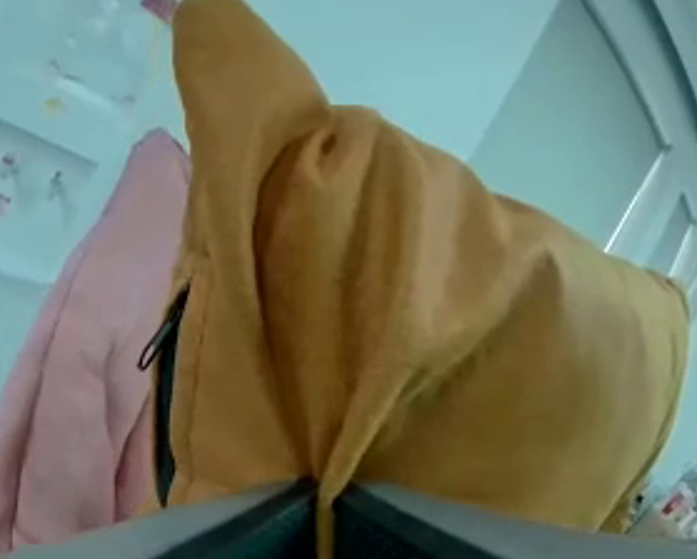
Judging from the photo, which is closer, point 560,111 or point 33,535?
point 33,535

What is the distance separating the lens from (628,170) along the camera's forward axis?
2.102 metres

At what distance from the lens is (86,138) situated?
63.8cm

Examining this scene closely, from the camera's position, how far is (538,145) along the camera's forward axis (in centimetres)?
167.7

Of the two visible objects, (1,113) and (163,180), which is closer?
(163,180)

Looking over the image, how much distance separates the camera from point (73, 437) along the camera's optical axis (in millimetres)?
265

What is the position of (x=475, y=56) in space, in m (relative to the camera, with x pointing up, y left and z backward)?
(0.844, -0.486, -1.288)

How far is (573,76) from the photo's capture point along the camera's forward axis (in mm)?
1645

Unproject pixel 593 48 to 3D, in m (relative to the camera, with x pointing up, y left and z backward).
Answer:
(1.225, -1.302, -1.654)

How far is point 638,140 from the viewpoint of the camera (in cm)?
206.5

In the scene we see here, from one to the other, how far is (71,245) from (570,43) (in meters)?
2.214

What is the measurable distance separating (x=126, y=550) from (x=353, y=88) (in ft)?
4.288

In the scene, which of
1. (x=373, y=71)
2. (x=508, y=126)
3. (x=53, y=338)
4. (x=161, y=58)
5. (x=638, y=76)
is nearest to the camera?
(x=53, y=338)

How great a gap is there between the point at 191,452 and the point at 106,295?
0.316 meters

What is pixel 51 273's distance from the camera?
696 mm

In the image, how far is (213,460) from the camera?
0.105m

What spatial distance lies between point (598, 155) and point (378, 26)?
1.541 m

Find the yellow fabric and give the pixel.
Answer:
[348,343]
